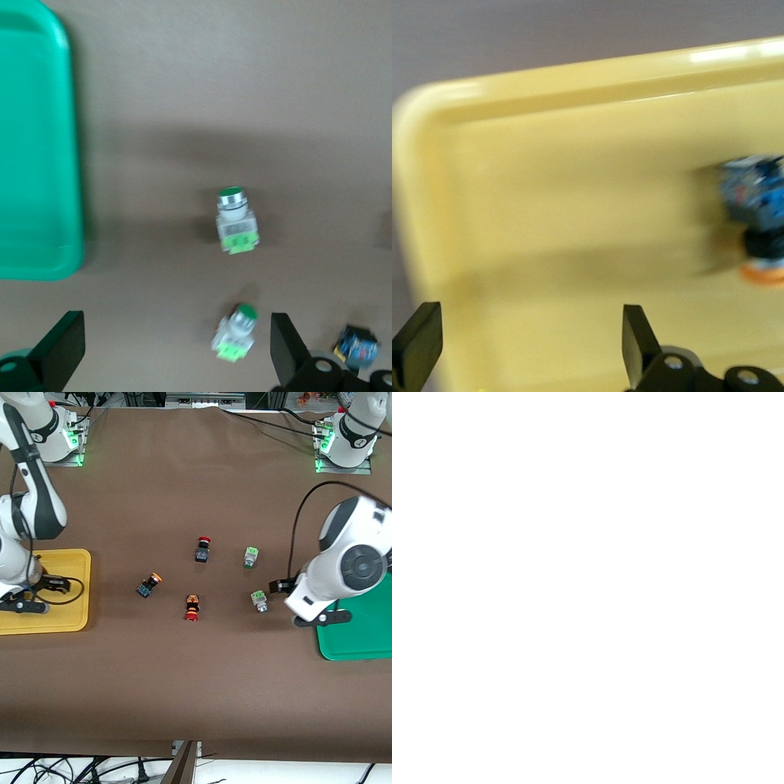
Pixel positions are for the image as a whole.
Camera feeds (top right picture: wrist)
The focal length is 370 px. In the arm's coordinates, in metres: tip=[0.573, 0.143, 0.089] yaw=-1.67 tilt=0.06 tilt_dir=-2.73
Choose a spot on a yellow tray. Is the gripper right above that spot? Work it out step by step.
Yellow tray: pixel (538, 192)
Where the gripper would land: (538, 251)
Gap right in the picture ~ 0.001 m
Gap up in the picture ~ 0.041 m
Picture right, in the arm's axes = (cos(yaw), sin(yaw)) = (cos(-1.67), sin(-1.67)) = (-0.099, -0.995)
Picture up, in the arm's axes = (-sin(yaw), cos(yaw)) = (0.995, -0.099)
Move = gap right * picture right + gap up * picture up = 0.001 * (-0.099, -0.995) + 0.041 * (0.995, -0.099) = (0.041, -0.005) m
Goal = tip + move = (0.573, 0.143) + (0.041, -0.005) = (0.614, 0.138) m
Distance to move = sqrt(0.041**2 + (-0.005)**2) = 0.041 m
Lined up (within 0.02 m)? 0.041 >= 0.02, so no
